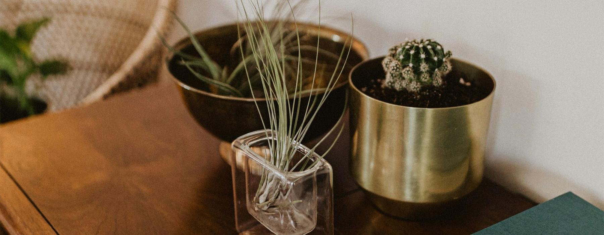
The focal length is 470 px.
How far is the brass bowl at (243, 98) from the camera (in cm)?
66.1
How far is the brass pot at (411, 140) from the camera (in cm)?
54.5
